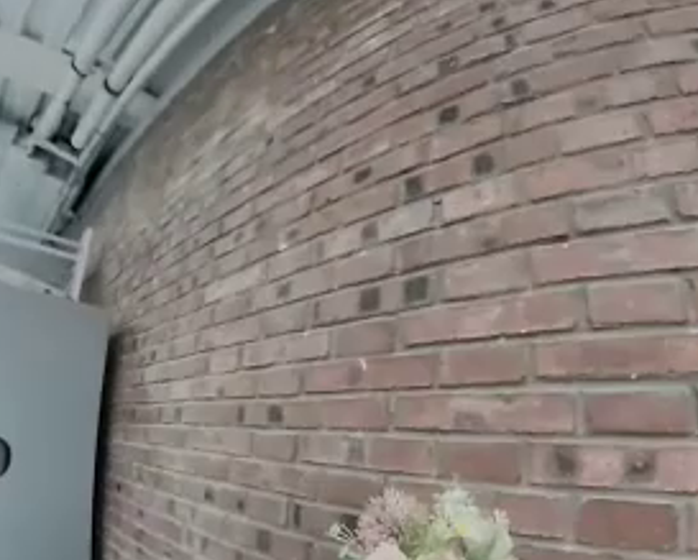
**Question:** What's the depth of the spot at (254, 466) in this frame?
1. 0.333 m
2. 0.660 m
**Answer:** 2

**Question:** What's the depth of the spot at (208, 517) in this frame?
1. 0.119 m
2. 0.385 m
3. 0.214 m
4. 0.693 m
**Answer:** 4

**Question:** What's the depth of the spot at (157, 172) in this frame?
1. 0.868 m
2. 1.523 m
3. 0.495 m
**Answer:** 2

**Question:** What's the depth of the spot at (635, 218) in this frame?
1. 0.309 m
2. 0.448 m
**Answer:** 2

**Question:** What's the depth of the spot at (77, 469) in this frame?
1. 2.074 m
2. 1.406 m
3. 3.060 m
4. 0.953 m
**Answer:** 4

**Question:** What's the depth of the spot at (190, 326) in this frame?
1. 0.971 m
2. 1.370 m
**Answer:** 1

